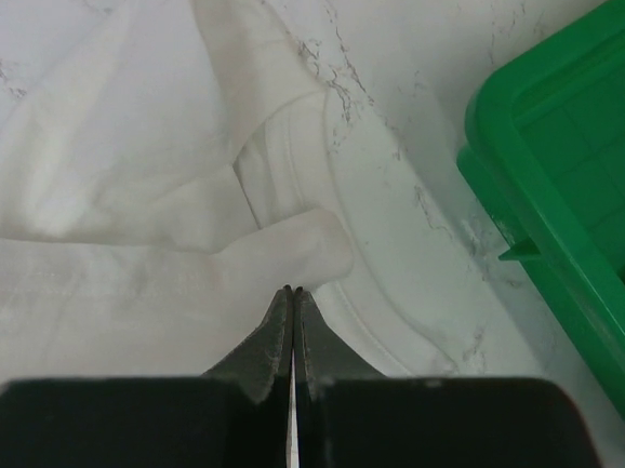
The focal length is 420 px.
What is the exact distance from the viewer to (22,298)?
18.0 cm

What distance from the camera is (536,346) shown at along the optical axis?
192 mm

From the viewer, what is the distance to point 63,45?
0.195 metres

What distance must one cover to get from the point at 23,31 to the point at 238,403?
0.232 meters

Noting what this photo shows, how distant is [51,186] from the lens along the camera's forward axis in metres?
0.186

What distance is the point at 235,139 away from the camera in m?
0.194

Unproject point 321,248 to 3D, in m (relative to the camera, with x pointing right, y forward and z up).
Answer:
(0.004, 0.179, -0.006)

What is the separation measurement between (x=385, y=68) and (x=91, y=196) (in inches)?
5.80

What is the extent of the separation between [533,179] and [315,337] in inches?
3.46

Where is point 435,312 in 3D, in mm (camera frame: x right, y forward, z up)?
(55, 191, -36)

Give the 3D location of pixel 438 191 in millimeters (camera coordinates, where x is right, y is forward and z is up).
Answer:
(58, 196, 19)

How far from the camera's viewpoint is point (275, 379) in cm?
7.4

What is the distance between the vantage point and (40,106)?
0.618 ft

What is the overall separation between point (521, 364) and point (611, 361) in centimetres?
3.5

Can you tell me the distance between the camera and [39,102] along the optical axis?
0.619ft

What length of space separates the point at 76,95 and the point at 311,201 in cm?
11.9

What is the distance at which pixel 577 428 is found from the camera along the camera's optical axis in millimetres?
32

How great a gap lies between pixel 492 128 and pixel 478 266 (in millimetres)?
78
